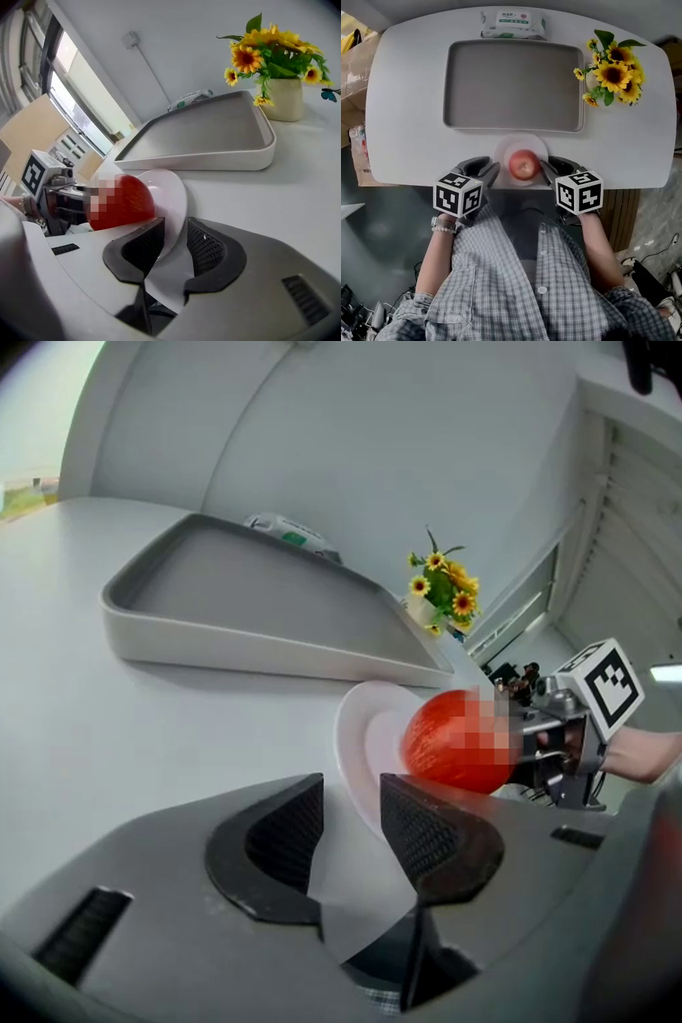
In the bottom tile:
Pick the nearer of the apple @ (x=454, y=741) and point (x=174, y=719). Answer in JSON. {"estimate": "point (x=174, y=719)"}
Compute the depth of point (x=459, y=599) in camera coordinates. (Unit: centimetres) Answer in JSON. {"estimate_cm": 26.8}
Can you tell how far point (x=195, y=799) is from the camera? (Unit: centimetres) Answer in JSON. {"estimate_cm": 7.4}
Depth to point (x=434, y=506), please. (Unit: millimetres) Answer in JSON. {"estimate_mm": 541}
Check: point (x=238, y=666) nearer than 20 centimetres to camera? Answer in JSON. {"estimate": true}
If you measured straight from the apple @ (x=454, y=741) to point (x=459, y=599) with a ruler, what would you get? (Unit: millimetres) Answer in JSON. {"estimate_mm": 244}
